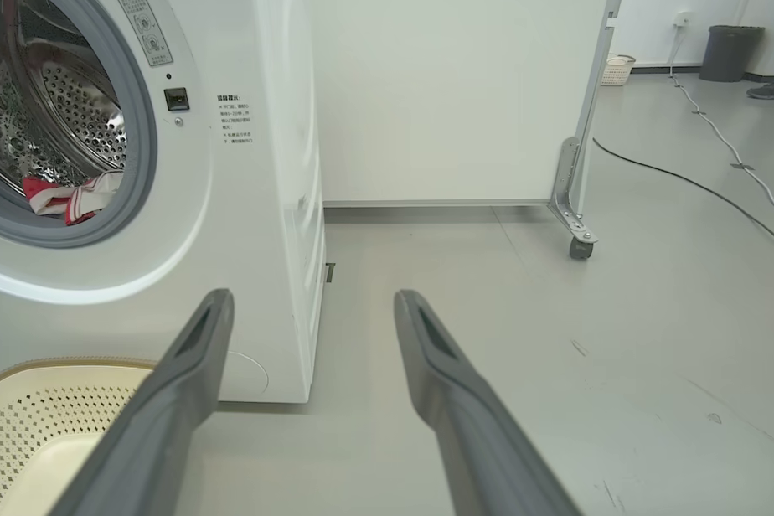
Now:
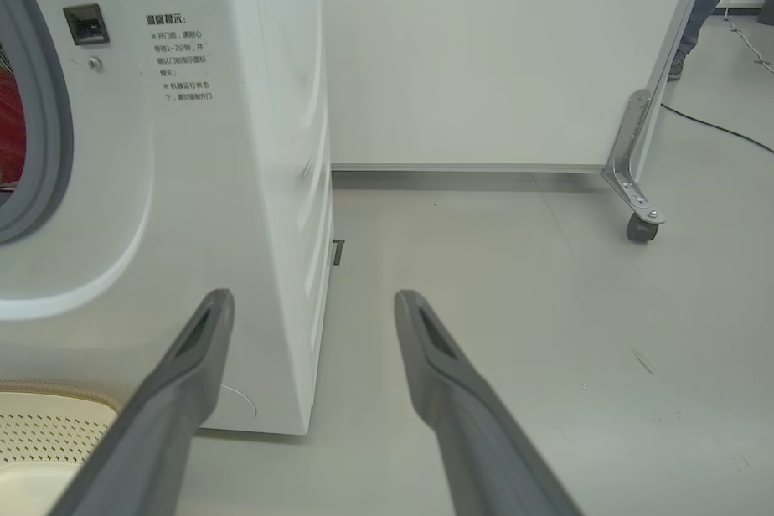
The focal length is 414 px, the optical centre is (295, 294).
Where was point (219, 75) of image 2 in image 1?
[257, 129]
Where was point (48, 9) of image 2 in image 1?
[153, 90]
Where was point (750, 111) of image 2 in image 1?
[683, 154]
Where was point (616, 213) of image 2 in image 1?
[561, 237]
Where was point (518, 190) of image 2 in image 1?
[481, 222]
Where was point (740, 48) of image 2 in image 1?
[682, 101]
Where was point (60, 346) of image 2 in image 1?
[119, 327]
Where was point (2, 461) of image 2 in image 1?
[56, 433]
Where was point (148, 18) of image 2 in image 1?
[218, 97]
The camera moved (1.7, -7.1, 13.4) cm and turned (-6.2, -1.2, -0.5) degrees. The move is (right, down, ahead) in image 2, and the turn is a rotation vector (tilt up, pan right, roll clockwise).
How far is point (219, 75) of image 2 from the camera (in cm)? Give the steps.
Match in image 1: (257, 129)
Lens distortion: small
With the camera's turn undone = (257, 129) rotated by (6.2, 1.2, 0.5) degrees = (266, 75)
Disparity in x = 266 - 219 = 47 px
Pixels from centre = 266 - 295 = -29 px
Depth = (focal length * move right - pixels from centre * move ahead) / disparity = (414 * 1.7 - (-29) * 13.4) / 47 = (703.8 - (-388.6)) / 47 = 1092.4 / 47 = 23.2 cm
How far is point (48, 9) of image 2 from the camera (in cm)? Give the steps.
Match in image 1: (153, 90)
Lens distortion: small
With the camera's turn undone = (153, 90) rotated by (6.2, 1.2, 0.5) degrees = (156, 31)
Disparity in x = 156 - 48 = 108 px
Pixels from centre = 156 - 295 = -139 px
Depth = (focal length * move right - pixels from centre * move ahead) / disparity = (414 * 1.7 - (-139) * 13.4) / 108 = (703.8 - (-1862.6)) / 108 = 2566.4 / 108 = 23.8 cm
